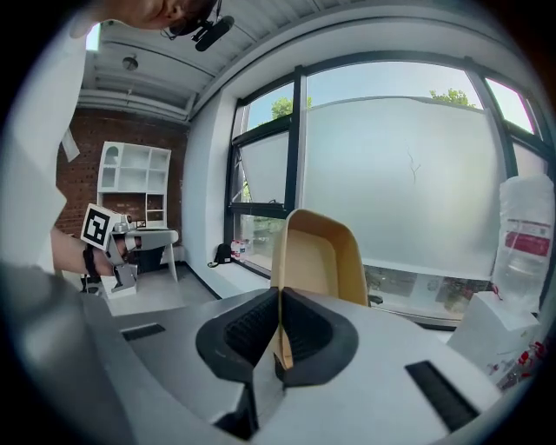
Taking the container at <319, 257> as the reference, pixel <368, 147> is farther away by 0.56 m.
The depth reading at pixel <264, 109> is 1.24 m.
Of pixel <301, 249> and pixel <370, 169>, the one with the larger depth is pixel <370, 169>.
